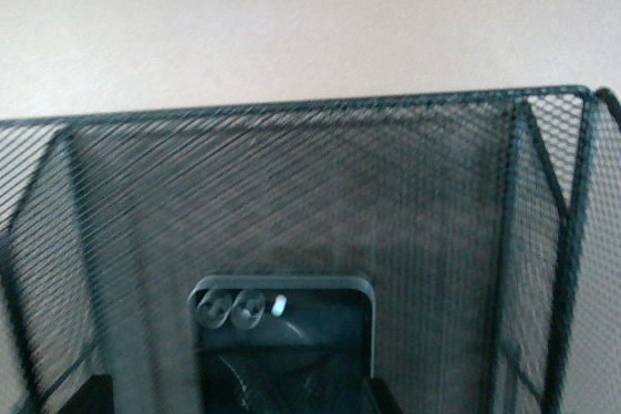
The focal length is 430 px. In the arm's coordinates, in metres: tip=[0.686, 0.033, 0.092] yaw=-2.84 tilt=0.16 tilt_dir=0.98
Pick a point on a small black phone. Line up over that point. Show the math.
Small black phone: pixel (282, 353)
Spot straight below the gripper: (263, 318)
Offset right in the picture ≈ 0.010 m
Offset up in the picture ≈ -0.021 m
Picture right, in the arm's axes = (cos(yaw), sin(yaw)) = (cos(-2.84), sin(-2.84)) = (-0.955, -0.297)
Picture up, in the arm's axes = (-sin(yaw), cos(yaw)) = (0.297, -0.955)
Move = offset right × picture right + offset up × picture up = 0.010 × (-0.955, -0.297) + (-0.021) × (0.297, -0.955) = (-0.016, 0.017) m
Goal = tip + move = (0.686, 0.033) + (-0.016, 0.017) = (0.670, 0.050) m
Distance to move = √((-0.016)² + 0.017²) = 0.023 m
Already lined up (within 0.02 m)? 0.023 ≥ 0.02, so no
